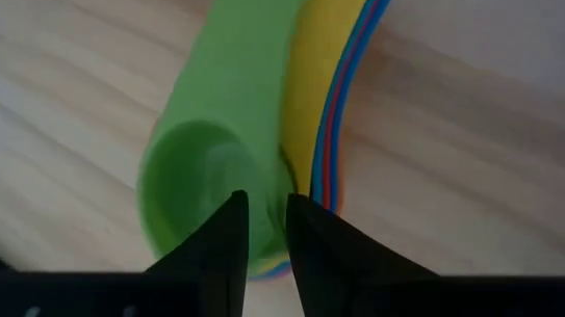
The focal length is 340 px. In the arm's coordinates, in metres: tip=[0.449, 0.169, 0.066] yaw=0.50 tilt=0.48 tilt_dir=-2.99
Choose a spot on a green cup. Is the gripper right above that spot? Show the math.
Green cup: at (211, 157)
Going straight down, the gripper lands at: (321, 164)
Error right in the image ~ -0.025 m
Error up in the image ~ 0.014 m
Image right, in the arm's axes = (cos(yaw), sin(yaw)) = (cos(0.50), sin(0.50)) = (0.878, 0.479)
Image up, in the arm's axes = (-sin(yaw), cos(yaw)) = (-0.479, 0.878)
Move = error right * image right + error up * image up = -0.025 * (0.878, 0.479) + 0.014 * (-0.479, 0.878) = (-0.029, 0.000) m
Target = tip + move = (0.449, 0.169) + (-0.029, 0.000) = (0.420, 0.169) m
Distance to move = sqrt((-0.029)**2 + 0.000**2) = 0.029 m
Lined up (within 0.02 m)? 0.029 >= 0.02, so no
